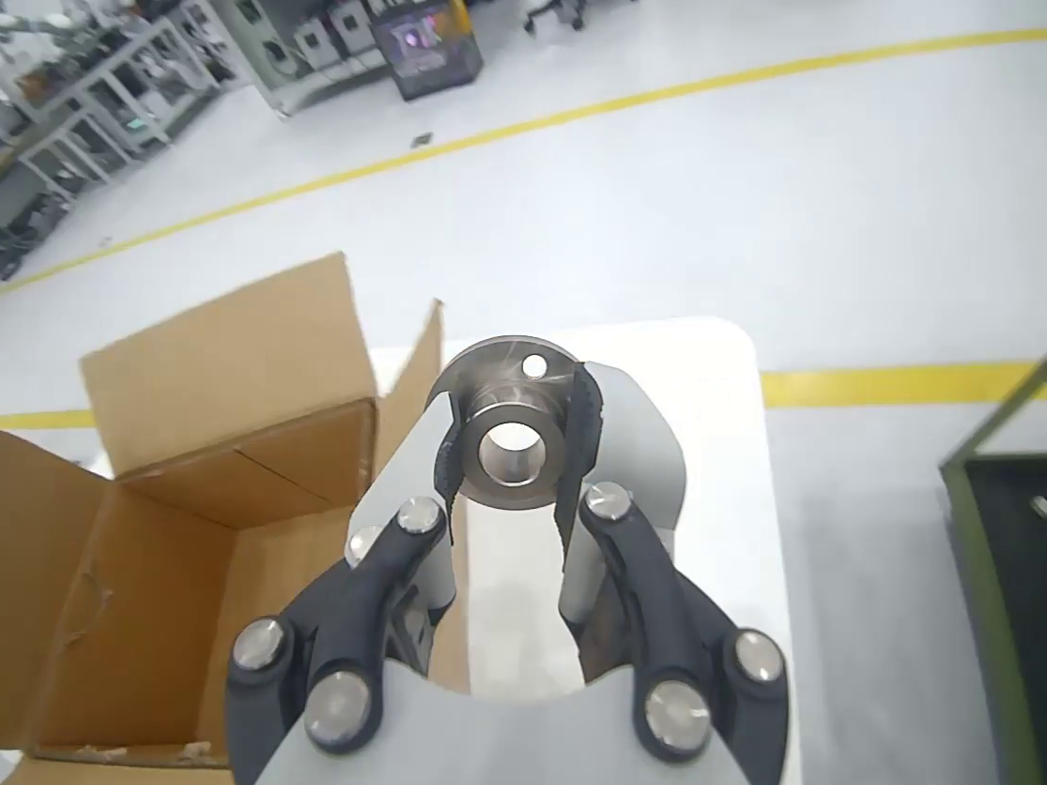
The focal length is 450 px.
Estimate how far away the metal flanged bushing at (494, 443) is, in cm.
13.6
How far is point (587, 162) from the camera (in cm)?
181.3
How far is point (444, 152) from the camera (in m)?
2.21
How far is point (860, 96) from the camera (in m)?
1.55
